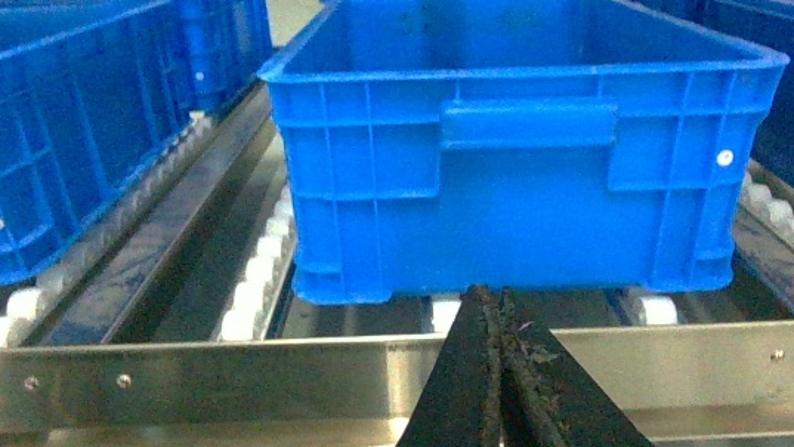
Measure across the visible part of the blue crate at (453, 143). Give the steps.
Actual span: about 29.1 cm
Endpoints: (285, 150), (752, 133)
Span in the image = sqrt((752 - 285)^2 + (150 - 133)^2) = 467 px
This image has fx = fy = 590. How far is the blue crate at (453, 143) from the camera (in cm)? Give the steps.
Depth = focal length * actual span / span in the image = 590 * 29.1 / 467 = 36.8 cm
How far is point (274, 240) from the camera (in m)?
0.51
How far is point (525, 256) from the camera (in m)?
0.40
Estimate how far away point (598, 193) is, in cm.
37.8
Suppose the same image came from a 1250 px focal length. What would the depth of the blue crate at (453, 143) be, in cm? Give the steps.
Depth = focal length * actual span / span in the image = 1250 * 29.1 / 467 = 77.9 cm
